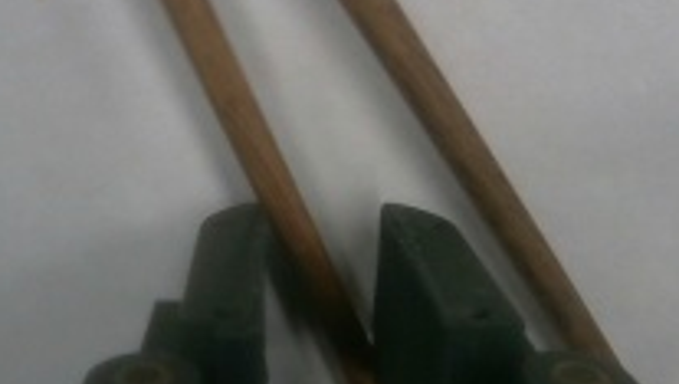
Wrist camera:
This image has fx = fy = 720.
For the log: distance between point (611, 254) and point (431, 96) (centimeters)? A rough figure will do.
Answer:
4 centimeters
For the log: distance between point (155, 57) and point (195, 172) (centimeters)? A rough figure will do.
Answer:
2 centimeters
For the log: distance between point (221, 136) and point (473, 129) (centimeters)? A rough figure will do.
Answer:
4 centimeters
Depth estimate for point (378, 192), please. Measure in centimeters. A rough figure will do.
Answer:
11 centimeters
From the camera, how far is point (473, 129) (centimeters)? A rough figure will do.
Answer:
11 centimeters
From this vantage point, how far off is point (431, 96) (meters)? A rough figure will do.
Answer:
0.11 meters
